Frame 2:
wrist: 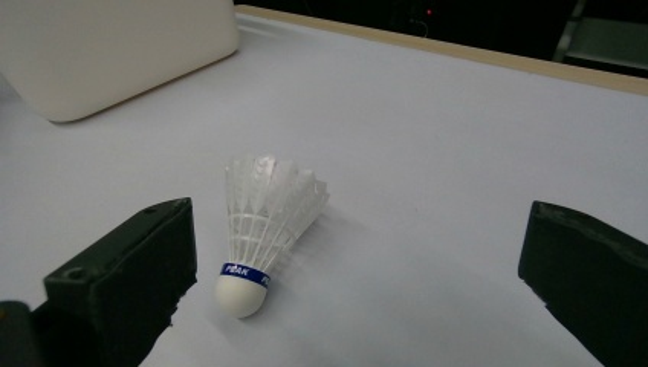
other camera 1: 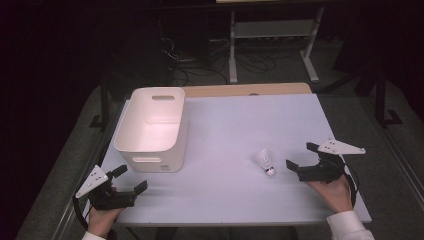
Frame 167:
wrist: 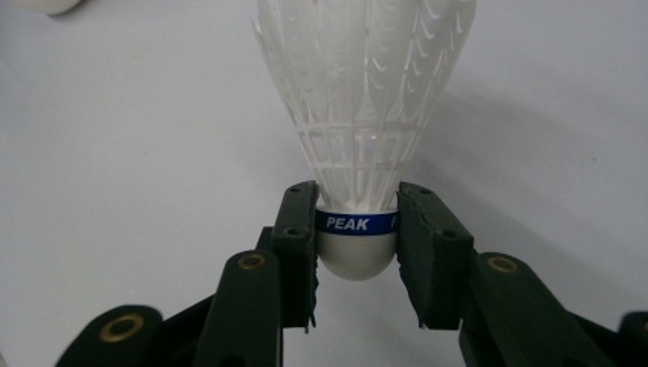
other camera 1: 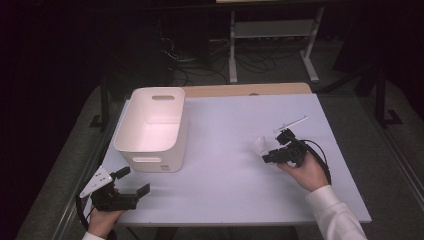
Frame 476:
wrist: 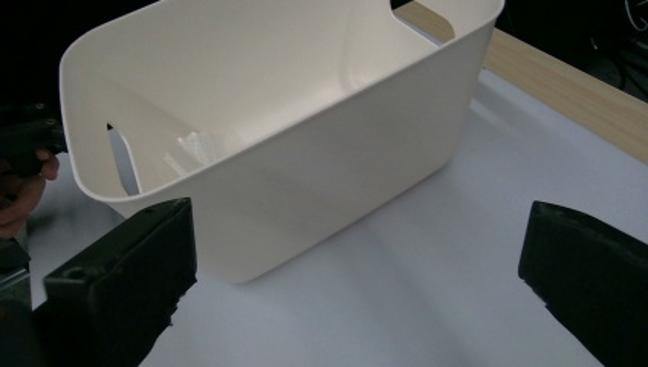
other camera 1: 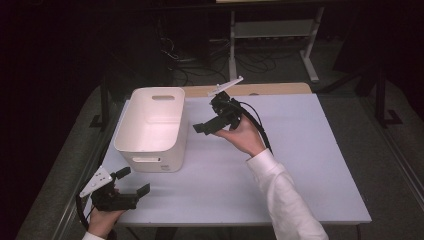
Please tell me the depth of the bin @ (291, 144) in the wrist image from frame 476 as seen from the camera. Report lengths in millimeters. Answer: 167
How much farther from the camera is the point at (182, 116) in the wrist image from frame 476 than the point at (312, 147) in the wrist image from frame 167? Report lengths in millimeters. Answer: 244
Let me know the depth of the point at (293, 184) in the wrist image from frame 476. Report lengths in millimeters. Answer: 193
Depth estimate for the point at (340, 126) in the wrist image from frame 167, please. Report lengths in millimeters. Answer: 70
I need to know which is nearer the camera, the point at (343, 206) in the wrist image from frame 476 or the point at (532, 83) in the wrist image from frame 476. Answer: point at (343, 206) in the wrist image from frame 476
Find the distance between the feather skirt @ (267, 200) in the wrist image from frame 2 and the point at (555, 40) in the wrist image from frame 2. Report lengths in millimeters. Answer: 1438
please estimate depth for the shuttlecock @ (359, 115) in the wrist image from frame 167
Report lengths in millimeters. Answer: 68
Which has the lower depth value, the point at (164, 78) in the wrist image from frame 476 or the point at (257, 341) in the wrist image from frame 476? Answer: point at (257, 341) in the wrist image from frame 476
